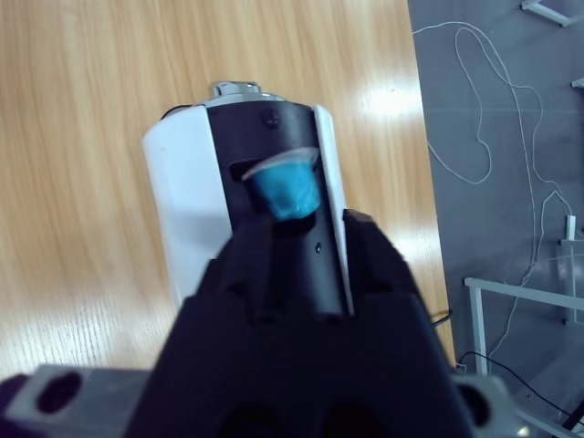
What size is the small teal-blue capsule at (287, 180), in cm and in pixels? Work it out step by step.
Real span ≈ 3.0 cm
Endpoints: (275, 156), (305, 216)
Span in pixels = √((305 − 275)² + (216 − 156)²) = 67 px
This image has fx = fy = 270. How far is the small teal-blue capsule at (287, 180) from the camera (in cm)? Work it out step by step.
Distance = focal length × real span ÷ span in pixels = 270 × 3.0 ÷ 67 = 12.1 cm
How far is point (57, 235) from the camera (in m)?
0.255
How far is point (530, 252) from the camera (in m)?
1.903
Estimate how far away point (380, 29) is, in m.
0.410
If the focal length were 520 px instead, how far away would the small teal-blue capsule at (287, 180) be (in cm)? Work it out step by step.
Distance = focal length × real span ÷ span in pixels = 520 × 3.0 ÷ 67 = 23.3 cm
